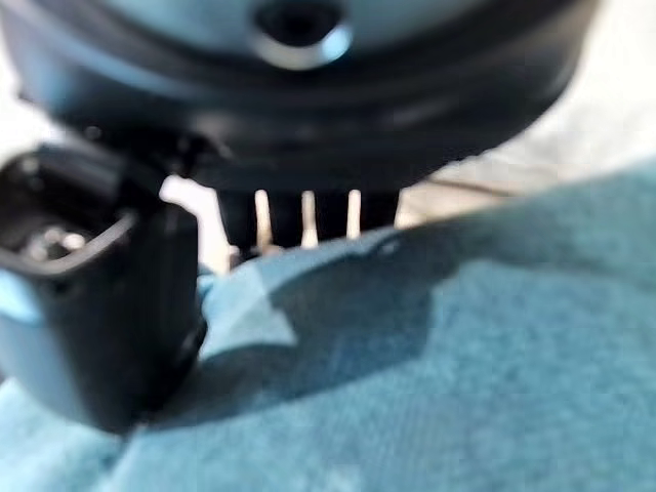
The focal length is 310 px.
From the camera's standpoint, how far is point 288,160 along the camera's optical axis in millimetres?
64

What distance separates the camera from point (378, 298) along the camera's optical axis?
8.2cm

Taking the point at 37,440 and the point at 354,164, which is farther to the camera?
the point at 37,440

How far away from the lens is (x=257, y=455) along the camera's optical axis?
0.235ft

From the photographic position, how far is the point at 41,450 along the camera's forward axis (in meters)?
0.091

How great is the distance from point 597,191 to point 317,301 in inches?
3.42

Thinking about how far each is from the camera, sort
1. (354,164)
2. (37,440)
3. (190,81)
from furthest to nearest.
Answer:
1. (37,440)
2. (354,164)
3. (190,81)

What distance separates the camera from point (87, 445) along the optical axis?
0.087 meters

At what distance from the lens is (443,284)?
81mm

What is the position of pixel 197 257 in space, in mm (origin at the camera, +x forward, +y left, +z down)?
(76, 32, 0)

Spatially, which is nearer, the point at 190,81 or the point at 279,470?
the point at 190,81

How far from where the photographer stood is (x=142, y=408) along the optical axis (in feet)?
0.260

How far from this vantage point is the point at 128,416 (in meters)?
0.078

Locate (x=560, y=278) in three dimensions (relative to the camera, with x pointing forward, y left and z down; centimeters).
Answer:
(7.6, -5.7, 0.5)

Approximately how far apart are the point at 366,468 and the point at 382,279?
4.5 centimetres

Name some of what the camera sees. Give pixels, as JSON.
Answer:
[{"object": "blue cloth", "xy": [431, 369]}]

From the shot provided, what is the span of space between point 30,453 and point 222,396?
0.066m

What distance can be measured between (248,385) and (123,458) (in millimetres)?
37
